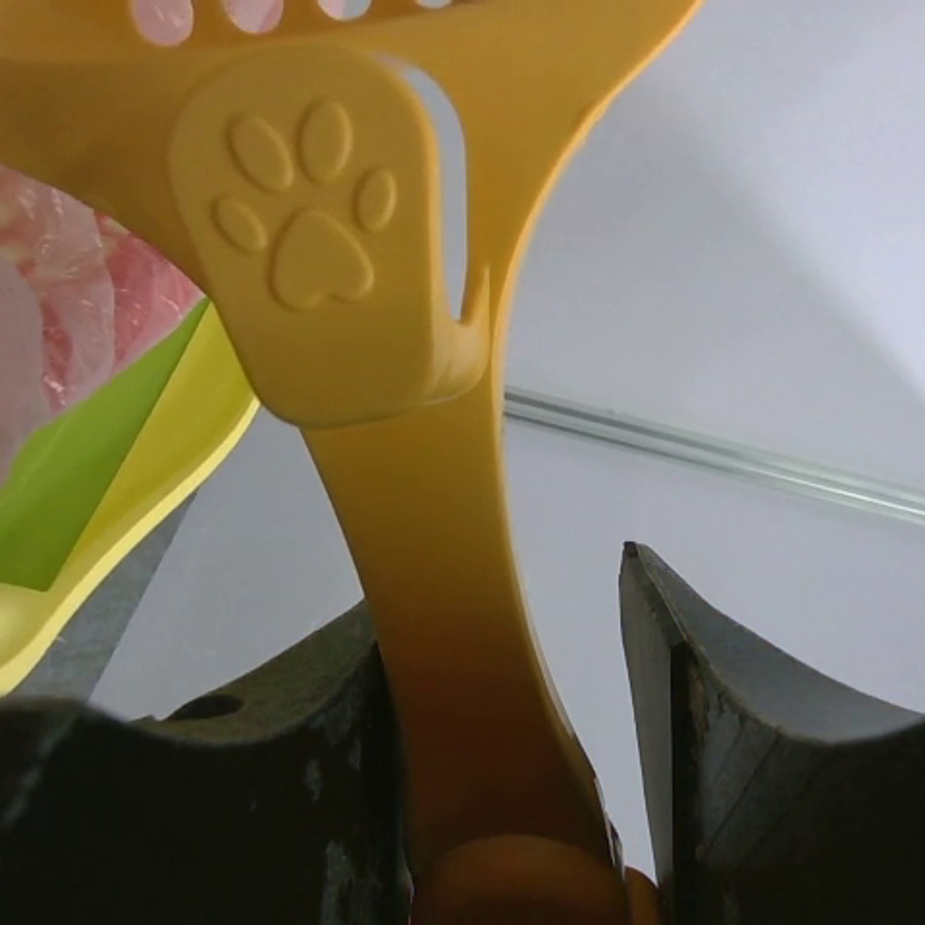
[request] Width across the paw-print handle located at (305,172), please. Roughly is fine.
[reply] 2 cm.
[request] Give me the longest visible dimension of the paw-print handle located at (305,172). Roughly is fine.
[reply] 3 cm.
